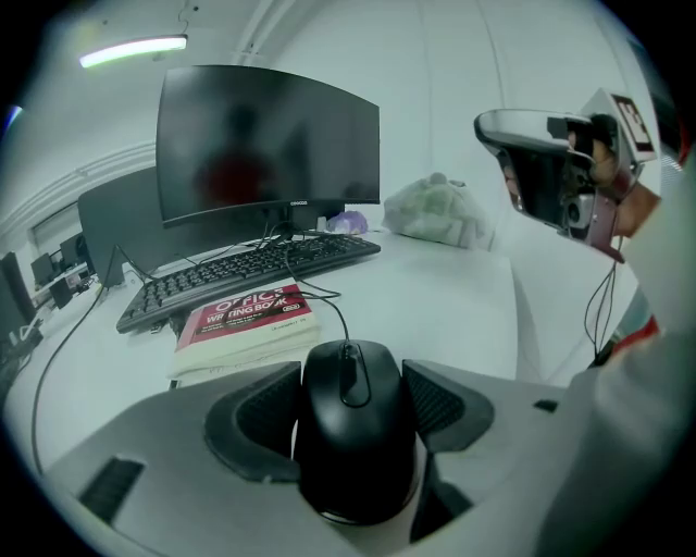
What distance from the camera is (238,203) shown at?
0.297 m

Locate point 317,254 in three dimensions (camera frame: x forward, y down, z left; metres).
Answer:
(0.272, -0.041, 0.056)

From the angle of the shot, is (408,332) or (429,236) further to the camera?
(429,236)

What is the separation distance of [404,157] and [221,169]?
699mm

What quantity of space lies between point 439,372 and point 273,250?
11.86 inches

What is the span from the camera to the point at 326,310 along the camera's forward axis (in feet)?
0.604

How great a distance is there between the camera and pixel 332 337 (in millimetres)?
147

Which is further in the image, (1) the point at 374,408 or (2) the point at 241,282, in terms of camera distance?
(2) the point at 241,282

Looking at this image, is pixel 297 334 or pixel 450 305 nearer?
pixel 297 334

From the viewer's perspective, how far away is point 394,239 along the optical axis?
520 millimetres

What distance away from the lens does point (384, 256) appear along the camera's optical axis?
0.364m

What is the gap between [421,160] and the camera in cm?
56.9

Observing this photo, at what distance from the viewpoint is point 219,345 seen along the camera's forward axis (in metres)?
0.112

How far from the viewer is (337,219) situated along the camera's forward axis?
1.812ft

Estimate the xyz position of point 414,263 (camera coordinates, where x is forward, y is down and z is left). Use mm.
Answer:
(324, -30, -135)

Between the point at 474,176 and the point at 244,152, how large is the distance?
2.362 ft

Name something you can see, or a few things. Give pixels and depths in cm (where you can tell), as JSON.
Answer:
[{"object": "red book", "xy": [248, 317], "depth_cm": 14.7}, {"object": "computer mouse", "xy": [353, 435]}]

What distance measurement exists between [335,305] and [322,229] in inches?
17.28
